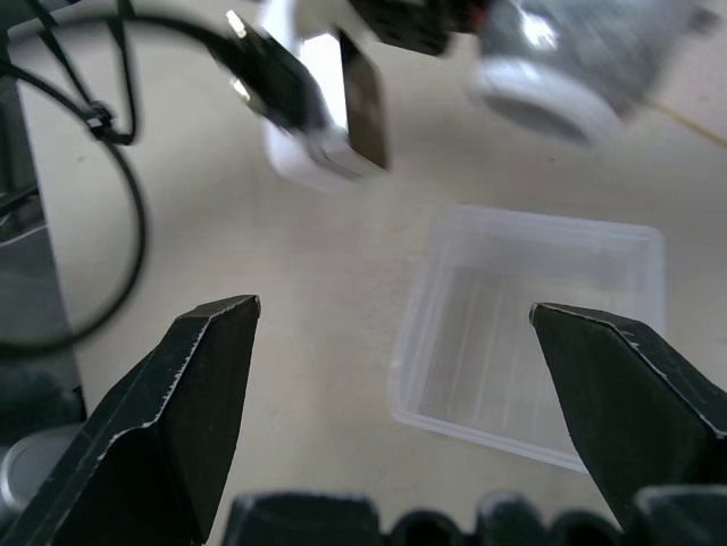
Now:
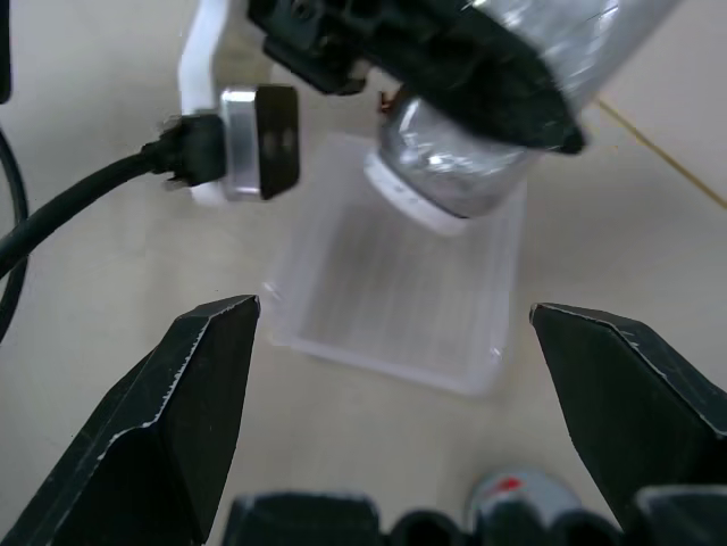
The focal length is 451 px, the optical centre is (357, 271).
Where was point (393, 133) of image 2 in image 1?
moved
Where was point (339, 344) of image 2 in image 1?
[461, 419]
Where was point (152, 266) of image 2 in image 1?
[275, 341]
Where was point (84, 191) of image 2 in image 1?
moved
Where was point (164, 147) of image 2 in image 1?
moved
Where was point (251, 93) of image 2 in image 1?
moved
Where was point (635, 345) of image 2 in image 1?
on the gripper
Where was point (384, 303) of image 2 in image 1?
[505, 374]
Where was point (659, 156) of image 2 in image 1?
out of view
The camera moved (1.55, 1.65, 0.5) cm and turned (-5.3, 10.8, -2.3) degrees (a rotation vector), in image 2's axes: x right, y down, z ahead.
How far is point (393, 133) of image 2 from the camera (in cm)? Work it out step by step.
Same point in image 1: it moved, so can't triangulate
Depth by eye ≈ 13.6 cm
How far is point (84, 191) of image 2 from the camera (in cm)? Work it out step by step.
Same point in image 1: it moved, so can't triangulate
Depth by eye ≈ 12.8 cm
